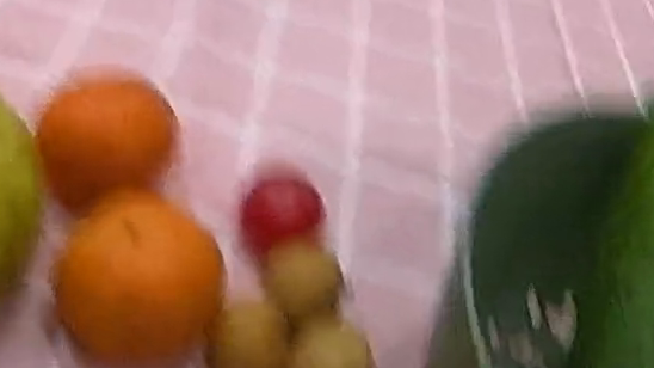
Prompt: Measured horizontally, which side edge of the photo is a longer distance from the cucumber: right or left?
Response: left

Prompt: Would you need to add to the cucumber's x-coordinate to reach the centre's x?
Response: no

